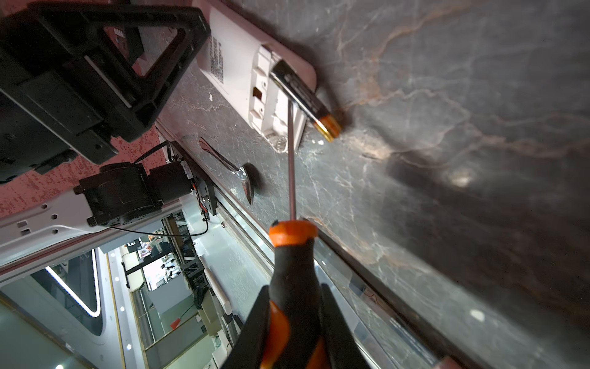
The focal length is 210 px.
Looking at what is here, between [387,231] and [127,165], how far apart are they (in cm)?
37.7

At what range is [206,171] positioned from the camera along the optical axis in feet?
1.12

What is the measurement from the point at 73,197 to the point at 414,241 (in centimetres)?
40.3

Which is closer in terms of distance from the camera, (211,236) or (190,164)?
(190,164)

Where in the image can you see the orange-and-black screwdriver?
[291,166]

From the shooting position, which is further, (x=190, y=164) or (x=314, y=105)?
(x=190, y=164)

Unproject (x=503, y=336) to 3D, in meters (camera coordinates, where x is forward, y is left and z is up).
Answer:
(0.081, -0.083, -0.058)

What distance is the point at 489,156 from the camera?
67 millimetres

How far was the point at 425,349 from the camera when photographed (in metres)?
0.11

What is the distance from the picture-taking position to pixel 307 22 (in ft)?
0.33

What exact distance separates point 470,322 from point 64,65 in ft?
0.72

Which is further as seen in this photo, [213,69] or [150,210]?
[150,210]

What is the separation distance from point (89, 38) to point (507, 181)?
188 millimetres

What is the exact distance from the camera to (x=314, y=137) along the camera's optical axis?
0.409 feet

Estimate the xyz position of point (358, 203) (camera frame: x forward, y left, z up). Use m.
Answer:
(0.115, -0.037, -0.012)

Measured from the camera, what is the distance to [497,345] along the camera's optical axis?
0.08 metres

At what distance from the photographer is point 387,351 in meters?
0.14

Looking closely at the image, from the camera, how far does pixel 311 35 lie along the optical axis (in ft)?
0.34
